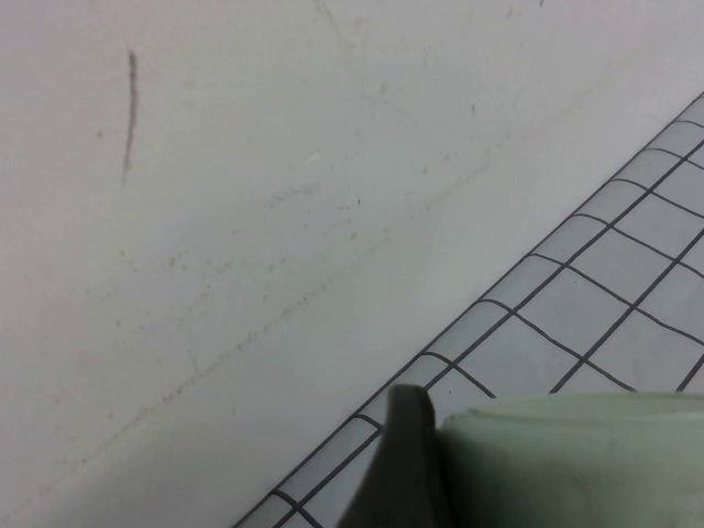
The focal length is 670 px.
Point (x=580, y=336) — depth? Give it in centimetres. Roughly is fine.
About 34 centimetres from the camera.
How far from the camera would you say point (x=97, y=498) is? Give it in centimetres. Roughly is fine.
21 centimetres, roughly.
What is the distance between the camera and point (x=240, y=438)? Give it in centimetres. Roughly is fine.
The depth is 25 centimetres.
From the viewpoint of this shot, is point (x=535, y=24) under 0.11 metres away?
No
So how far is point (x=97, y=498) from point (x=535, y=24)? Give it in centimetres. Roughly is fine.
23 centimetres
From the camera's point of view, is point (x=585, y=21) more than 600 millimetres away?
No
